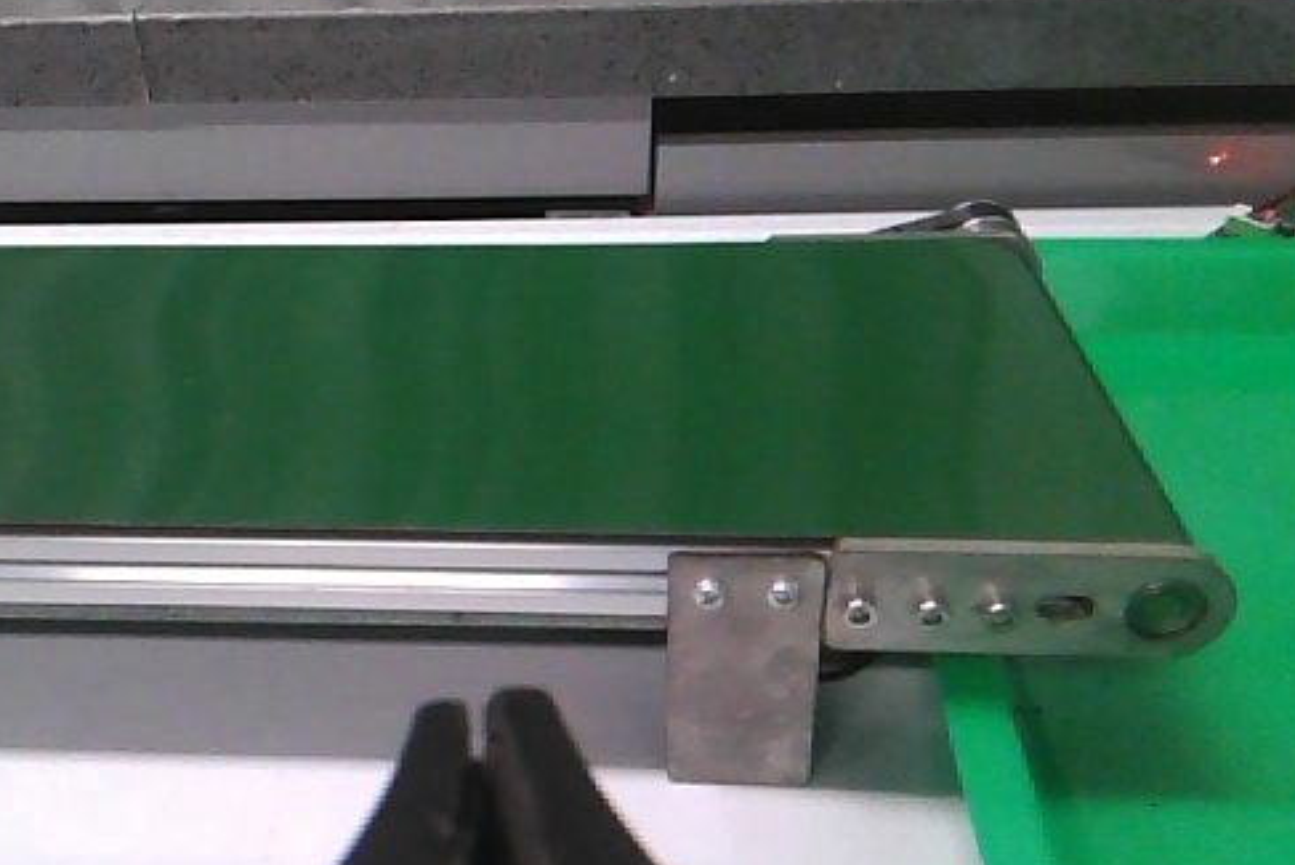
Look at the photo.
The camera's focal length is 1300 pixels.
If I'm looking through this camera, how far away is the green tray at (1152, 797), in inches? 11.9 in
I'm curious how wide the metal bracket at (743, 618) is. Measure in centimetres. 3.3 cm
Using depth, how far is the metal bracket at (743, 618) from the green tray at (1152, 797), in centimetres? 10.6 cm
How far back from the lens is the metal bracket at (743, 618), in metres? 0.288 m
